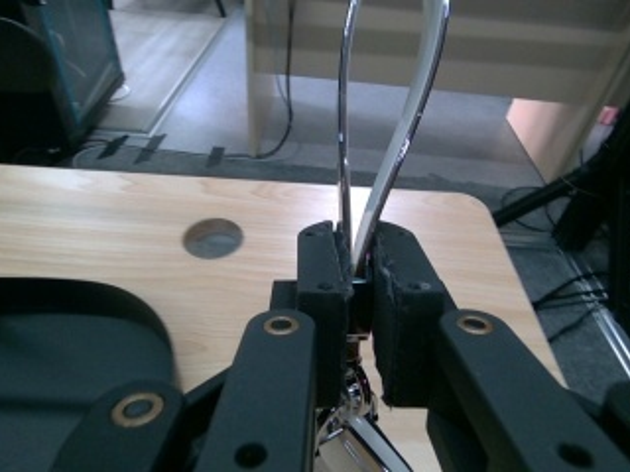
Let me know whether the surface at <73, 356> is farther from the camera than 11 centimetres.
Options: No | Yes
Yes
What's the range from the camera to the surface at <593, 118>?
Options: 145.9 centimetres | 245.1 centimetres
145.9 centimetres
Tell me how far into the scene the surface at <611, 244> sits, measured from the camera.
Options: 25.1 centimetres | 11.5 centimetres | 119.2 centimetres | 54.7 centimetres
119.2 centimetres
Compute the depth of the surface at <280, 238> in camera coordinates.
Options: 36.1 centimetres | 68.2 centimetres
36.1 centimetres
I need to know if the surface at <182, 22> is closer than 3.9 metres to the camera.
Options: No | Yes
Yes
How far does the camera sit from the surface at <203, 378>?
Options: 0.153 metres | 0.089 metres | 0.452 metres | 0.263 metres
0.263 metres
